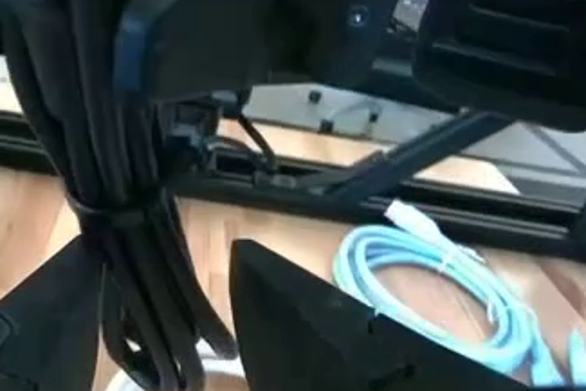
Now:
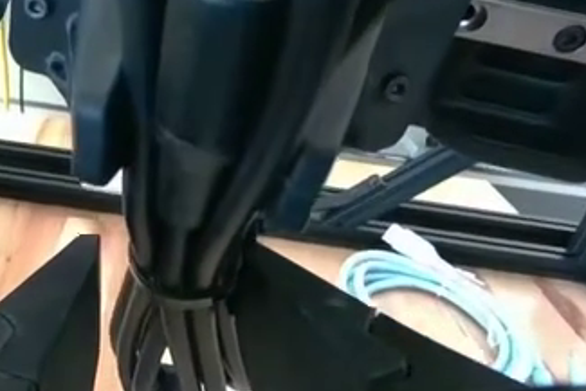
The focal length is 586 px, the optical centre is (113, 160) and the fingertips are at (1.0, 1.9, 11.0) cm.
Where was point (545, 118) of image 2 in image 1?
[541, 64]
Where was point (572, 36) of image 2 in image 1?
out of view
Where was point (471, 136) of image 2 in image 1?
[463, 81]
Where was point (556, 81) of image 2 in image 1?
[553, 24]
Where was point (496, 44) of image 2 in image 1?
out of view
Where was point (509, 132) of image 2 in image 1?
[503, 78]
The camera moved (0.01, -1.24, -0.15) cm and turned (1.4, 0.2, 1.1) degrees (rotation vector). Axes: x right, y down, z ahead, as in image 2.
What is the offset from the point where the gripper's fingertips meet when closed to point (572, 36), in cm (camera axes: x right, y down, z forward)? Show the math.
In image 1: out of view, so can't triangulate
Depth: about 12.1 cm
Right of the camera = (x - centre x) * depth / focal length = (572 - 113) * 12.1 / 586 = 9.5 cm
Down from the camera = (y - centre y) * depth / focal length = (36 - 160) * 12.1 / 586 = -2.6 cm
From the fingertips = (right, down, depth) - fingertips = (9.5, -2.6, 12.1) - (1.0, 1.9, 11.0) = (8.5, -4.5, 1.1) cm
Would closing now pinch that exact spot? no
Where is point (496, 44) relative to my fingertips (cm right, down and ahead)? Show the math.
In image 1: out of view, so can't triangulate
Depth: about 12.7 cm
Right of the camera = (x - centre x) * depth / focal length = (496 - 113) * 12.7 / 586 = 8.3 cm
Down from the camera = (y - centre y) * depth / focal length = (44 - 160) * 12.7 / 586 = -2.5 cm
From the fingertips = (right, down, depth) - fingertips = (8.3, -2.5, 12.7) - (1.0, 1.9, 11.0) = (7.3, -4.4, 1.7) cm
Would closing now pinch that exact spot? no
